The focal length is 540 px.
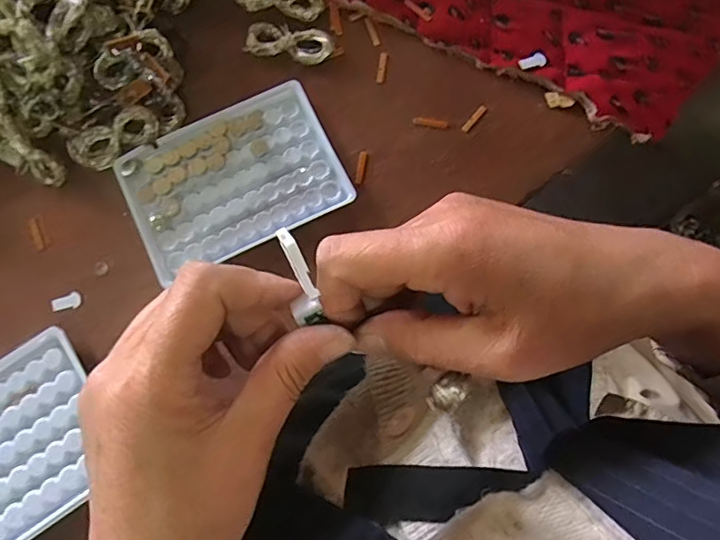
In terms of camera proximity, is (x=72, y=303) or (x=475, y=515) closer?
(x=475, y=515)

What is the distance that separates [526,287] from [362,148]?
0.19 metres

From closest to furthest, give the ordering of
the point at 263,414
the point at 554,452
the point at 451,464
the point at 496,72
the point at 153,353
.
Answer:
the point at 153,353 < the point at 263,414 < the point at 554,452 < the point at 451,464 < the point at 496,72

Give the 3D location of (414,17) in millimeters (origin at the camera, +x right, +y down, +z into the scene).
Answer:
(36, -167, 354)

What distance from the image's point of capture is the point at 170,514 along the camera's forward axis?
186 mm

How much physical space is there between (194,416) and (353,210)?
18.1 cm

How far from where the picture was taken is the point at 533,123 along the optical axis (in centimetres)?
34.7

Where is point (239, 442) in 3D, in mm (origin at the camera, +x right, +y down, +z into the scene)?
(-44, 64, 198)

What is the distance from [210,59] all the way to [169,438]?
0.882ft

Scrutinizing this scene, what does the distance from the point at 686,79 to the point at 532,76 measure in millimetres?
100

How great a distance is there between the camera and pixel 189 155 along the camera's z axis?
0.34m

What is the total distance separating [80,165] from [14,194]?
50mm

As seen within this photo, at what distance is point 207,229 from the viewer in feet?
1.09

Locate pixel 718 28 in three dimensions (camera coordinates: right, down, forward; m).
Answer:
(0.234, -0.157, 0.349)

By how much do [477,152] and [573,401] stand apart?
0.17 metres

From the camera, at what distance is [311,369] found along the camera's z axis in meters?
0.21

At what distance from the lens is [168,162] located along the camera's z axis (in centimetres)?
33.7

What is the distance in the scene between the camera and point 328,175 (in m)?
0.34

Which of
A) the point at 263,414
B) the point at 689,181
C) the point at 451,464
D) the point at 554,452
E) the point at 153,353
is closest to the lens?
the point at 153,353

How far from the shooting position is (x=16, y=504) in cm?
29.8

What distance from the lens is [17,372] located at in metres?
0.31

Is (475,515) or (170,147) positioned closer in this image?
(475,515)

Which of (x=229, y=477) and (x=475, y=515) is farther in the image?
(x=475, y=515)
